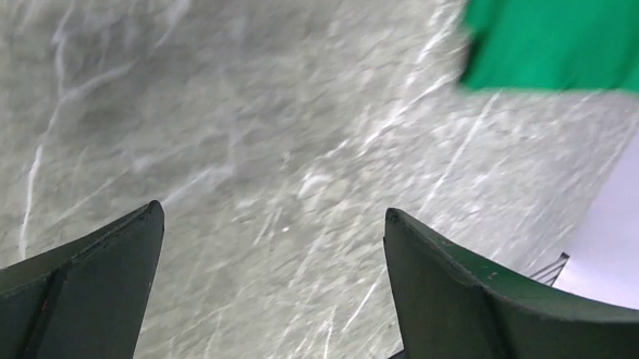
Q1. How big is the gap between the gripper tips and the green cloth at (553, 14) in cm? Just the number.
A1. 26.2

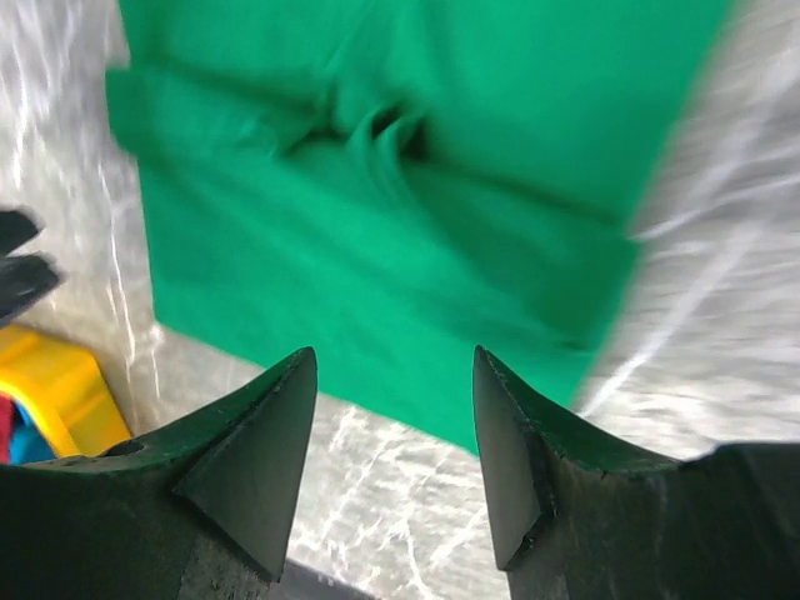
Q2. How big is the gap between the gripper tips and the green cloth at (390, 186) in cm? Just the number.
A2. 6.9

